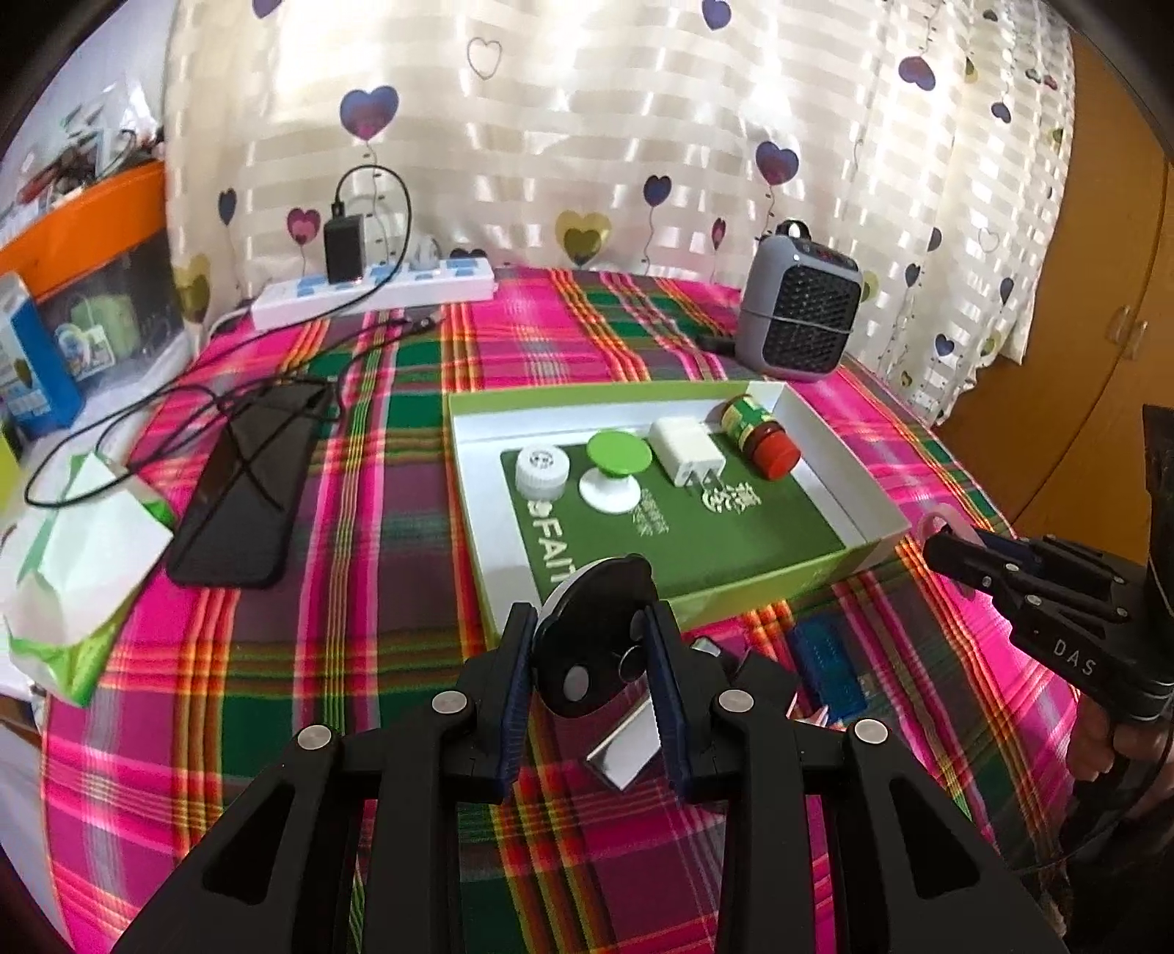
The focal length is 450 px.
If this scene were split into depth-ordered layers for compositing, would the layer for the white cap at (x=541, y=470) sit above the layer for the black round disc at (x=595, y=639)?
No.
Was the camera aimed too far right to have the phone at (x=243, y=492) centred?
Yes.
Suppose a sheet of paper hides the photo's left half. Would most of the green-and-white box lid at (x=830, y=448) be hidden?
No.
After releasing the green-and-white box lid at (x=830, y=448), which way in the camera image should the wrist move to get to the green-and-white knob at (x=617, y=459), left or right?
Left.
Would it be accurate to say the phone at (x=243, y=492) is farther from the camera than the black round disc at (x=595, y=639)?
Yes.
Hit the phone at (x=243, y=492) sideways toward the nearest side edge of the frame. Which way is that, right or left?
Left.
